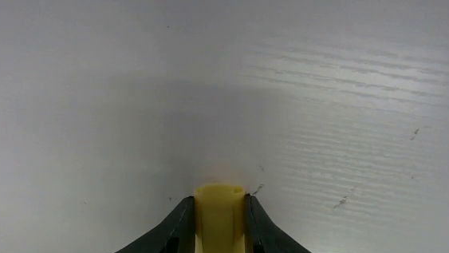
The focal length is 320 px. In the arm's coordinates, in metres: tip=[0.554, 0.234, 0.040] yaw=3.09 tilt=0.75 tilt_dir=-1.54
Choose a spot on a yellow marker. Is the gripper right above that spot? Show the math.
Yellow marker: at (218, 201)
Going straight down, the gripper lands at: (221, 202)
Error right in the image ≈ 0.001 m
Error up in the image ≈ 0.004 m
Image right, in the arm's axes = (cos(yaw), sin(yaw)) = (cos(3.09), sin(3.09)) = (-0.999, 0.052)
Image up, in the arm's axes = (-sin(yaw), cos(yaw)) = (-0.052, -0.999)
Move = error right · image right + error up · image up = 0.001 · (-0.999, 0.052) + 0.004 · (-0.052, -0.999) = (-0.001, -0.004) m
New position = tip + move = (0.554, 0.234) + (-0.001, -0.004) = (0.553, 0.230) m
Distance to move = √((-0.001)² + (-0.004)²) = 0.004 m
Lined up (within 0.02 m)? 0.004 < 0.02, so yes
